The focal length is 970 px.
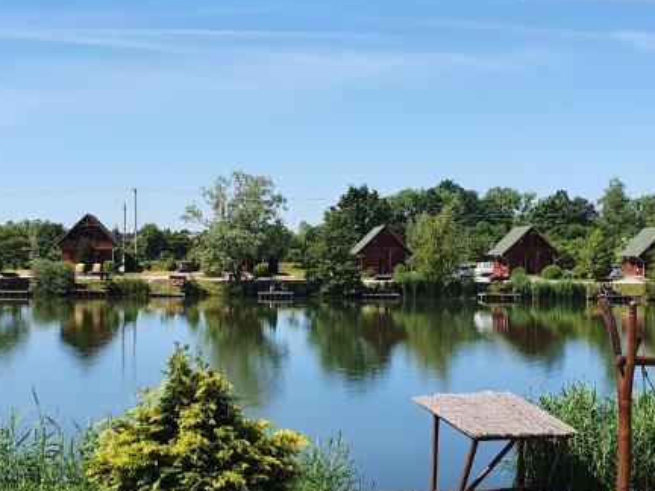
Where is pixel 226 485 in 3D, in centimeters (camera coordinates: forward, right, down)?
(1010, -107, 253)

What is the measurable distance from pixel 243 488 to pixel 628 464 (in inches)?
158

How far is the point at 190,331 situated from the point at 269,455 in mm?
38955

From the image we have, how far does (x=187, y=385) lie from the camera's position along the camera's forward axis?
10576 millimetres

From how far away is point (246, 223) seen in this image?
227 feet

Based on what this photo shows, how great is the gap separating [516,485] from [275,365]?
68.4ft

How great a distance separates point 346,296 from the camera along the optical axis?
69.0 metres

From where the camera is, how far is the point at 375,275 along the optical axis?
77.5 m

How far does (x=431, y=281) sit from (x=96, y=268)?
2730cm

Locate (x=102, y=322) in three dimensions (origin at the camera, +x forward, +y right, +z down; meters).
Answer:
(52.04, -12.33, 4.19)

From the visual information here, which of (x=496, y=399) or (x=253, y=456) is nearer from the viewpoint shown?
(x=253, y=456)

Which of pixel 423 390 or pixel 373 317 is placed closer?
pixel 423 390

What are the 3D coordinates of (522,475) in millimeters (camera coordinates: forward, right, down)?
(16036, 3126, 3730)

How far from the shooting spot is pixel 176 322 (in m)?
53.4

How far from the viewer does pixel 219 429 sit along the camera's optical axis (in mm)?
10346

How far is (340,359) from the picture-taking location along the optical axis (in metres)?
37.3

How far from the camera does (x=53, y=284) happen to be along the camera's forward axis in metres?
66.2

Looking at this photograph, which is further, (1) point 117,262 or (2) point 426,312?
(1) point 117,262

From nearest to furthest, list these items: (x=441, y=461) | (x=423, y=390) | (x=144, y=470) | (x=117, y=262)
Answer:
1. (x=144, y=470)
2. (x=441, y=461)
3. (x=423, y=390)
4. (x=117, y=262)

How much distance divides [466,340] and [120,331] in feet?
54.9

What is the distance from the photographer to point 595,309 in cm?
6248

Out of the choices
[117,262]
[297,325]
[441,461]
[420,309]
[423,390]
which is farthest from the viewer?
[117,262]

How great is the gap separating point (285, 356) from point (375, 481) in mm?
20435
